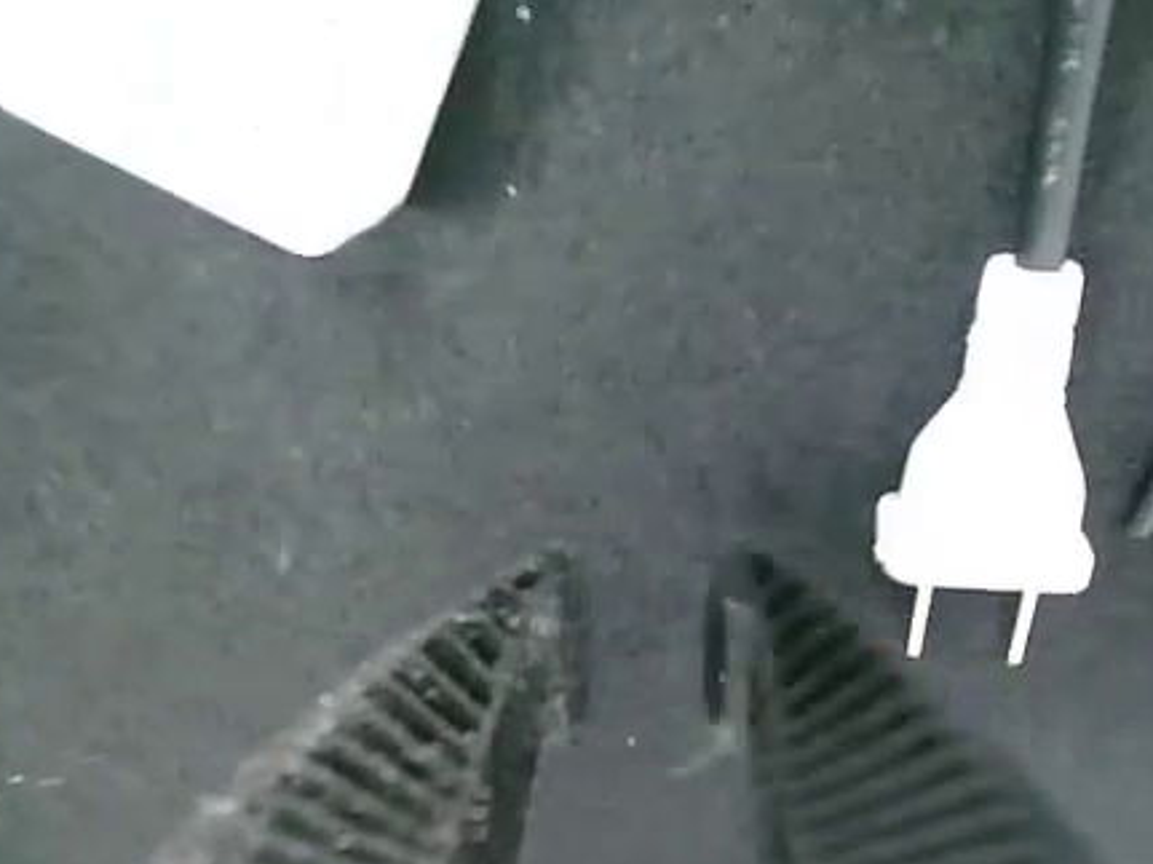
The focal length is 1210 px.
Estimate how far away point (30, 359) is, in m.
0.143
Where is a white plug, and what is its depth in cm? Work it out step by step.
Position in the image: (988, 506)
Edge pixels: (908, 460), (1079, 460)
Apparent size = 1079 - 908 = 171 px
True size ≈ 2.0 cm
Distance from the camera = focal length × true size / apparent size = 1210 × 2.0 / 171 = 14.2 cm
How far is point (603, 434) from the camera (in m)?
0.145
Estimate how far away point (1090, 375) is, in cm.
14.0
